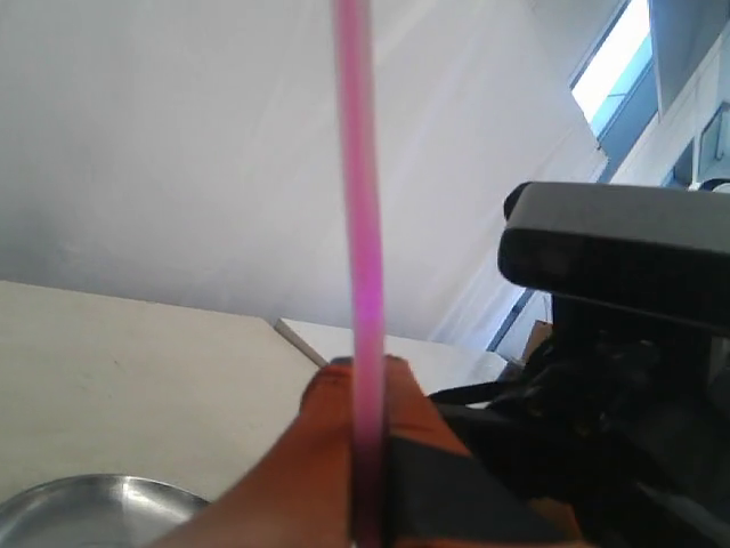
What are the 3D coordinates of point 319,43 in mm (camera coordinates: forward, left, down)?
(775, 60, -282)

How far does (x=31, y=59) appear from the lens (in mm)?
542

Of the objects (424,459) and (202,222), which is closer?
(424,459)

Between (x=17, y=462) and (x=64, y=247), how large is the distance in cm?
34.8

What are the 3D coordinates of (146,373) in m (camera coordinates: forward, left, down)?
(0.551, 0.212, 0.122)

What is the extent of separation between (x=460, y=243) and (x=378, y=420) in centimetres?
120.5

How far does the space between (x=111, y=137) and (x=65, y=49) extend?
0.10 meters

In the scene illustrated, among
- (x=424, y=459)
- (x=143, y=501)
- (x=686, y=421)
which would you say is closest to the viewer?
(x=424, y=459)

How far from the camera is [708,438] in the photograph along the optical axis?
5.92 inches

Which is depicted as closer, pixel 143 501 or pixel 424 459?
pixel 424 459

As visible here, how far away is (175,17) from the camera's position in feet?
2.03

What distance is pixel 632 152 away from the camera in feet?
7.94

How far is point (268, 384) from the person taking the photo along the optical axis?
678mm

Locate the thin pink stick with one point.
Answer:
(355, 206)

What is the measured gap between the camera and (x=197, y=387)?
580 mm

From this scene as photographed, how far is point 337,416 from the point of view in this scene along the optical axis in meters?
0.09

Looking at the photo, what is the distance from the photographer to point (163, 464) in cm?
44.3

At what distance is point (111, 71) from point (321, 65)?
29.3 cm
